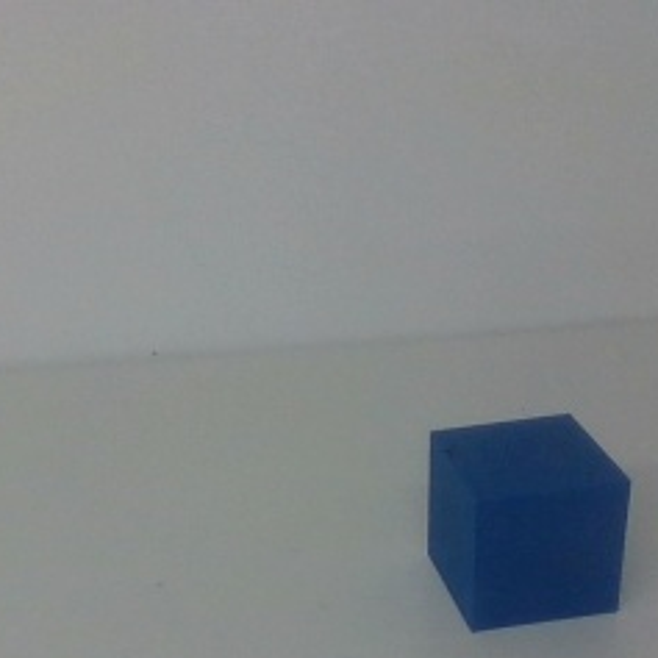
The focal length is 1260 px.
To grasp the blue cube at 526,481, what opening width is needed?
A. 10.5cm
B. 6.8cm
B

